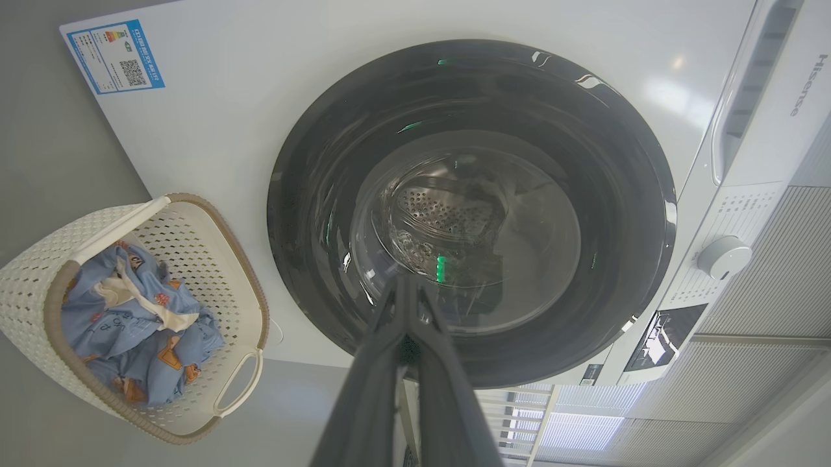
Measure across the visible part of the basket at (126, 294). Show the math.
Actual size ~ 29.8 cm
Edges: (73, 222), (219, 420)
Apparent size = sqrt((219 - 73)**2 + (420 - 222)**2) = 246 px
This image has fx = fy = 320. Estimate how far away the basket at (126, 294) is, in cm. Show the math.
Depth = focal length * actual size / apparent size = 320 * 29.8 / 246 = 38.8 cm
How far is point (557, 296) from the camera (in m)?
0.422
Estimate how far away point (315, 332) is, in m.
0.564
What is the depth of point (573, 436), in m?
2.213
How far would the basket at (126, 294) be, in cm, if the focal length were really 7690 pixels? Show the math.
Depth = focal length * actual size / apparent size = 7690 * 29.8 / 246 = 931.6 cm
